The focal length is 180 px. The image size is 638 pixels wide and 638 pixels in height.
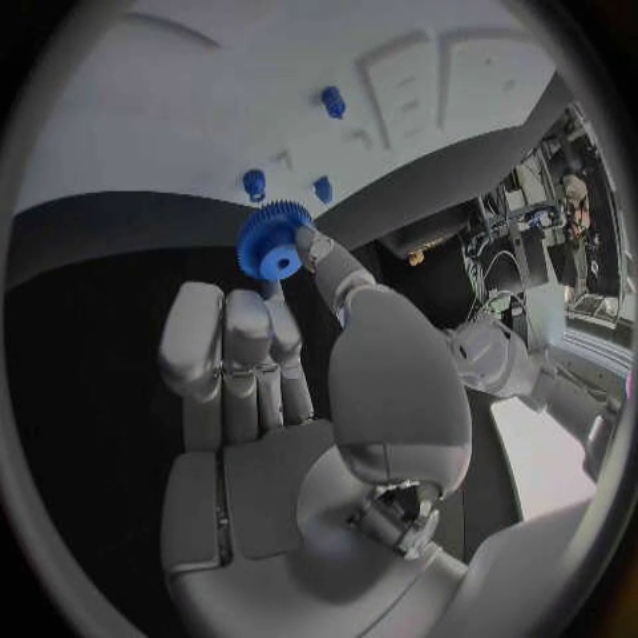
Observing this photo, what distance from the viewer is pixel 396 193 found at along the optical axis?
0.294 metres

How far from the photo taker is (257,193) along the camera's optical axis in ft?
0.480

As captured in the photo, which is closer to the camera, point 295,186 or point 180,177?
point 180,177

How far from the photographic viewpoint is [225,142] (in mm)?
100

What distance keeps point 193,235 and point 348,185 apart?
0.220 m

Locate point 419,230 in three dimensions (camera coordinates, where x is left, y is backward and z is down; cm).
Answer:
(-71.5, -104.2, -47.9)

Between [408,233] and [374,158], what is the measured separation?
3.738 ft

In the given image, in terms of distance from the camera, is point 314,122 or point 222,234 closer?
point 314,122

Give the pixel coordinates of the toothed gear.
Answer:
(273, 242)

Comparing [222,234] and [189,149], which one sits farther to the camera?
[222,234]

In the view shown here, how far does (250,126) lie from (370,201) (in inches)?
10.59

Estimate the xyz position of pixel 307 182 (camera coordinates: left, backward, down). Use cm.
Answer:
(0.7, -18.9, -12.9)

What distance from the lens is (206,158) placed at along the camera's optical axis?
10.4 cm

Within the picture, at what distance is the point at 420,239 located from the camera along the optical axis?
3.540 feet

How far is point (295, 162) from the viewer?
151 mm

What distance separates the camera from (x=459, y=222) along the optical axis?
0.864 meters

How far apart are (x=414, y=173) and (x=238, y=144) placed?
0.268 meters

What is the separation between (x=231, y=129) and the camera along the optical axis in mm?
92

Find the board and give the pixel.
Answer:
(160,120)
